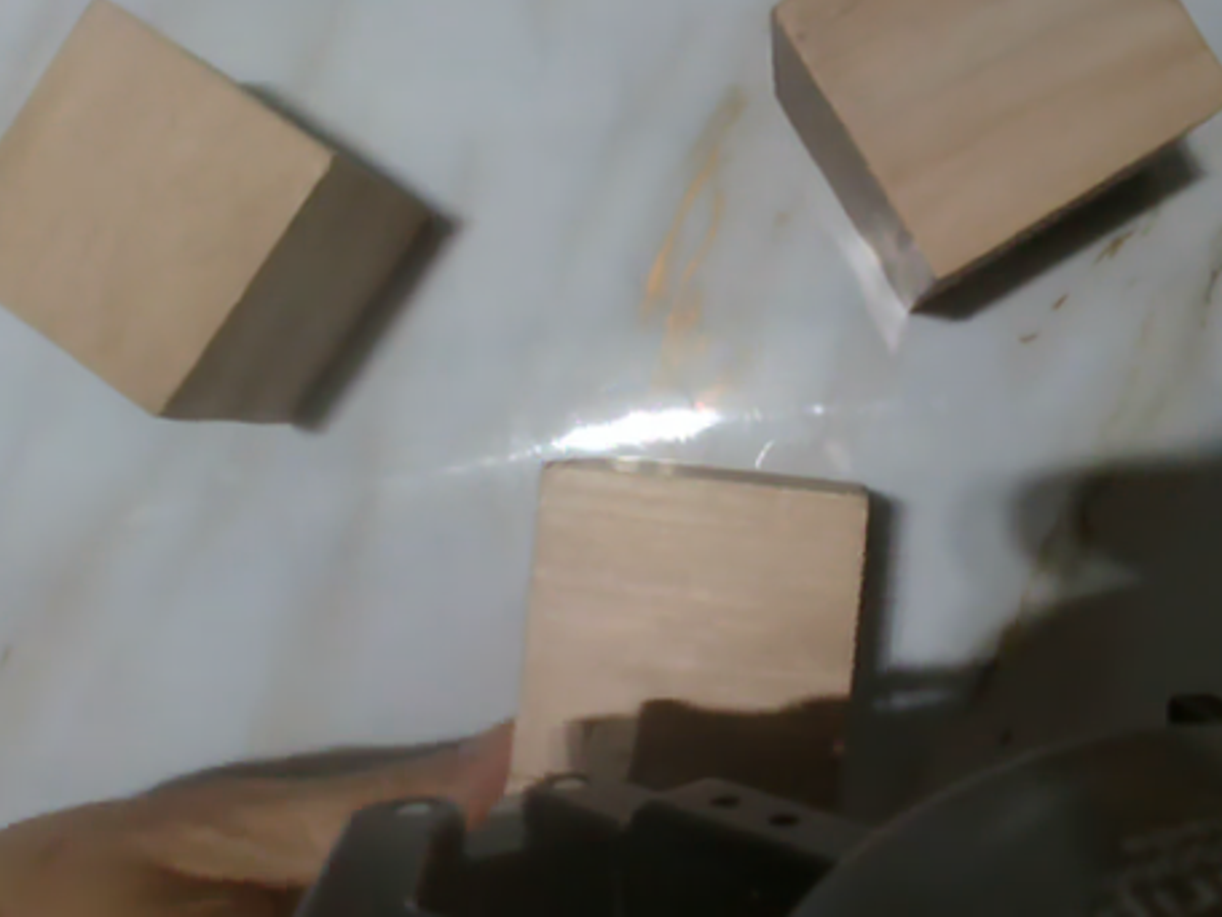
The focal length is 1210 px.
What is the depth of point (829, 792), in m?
0.22
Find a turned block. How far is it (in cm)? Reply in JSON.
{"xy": [700, 564], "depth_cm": 22.2}
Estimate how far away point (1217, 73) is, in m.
0.22
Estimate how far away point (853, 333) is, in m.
0.28
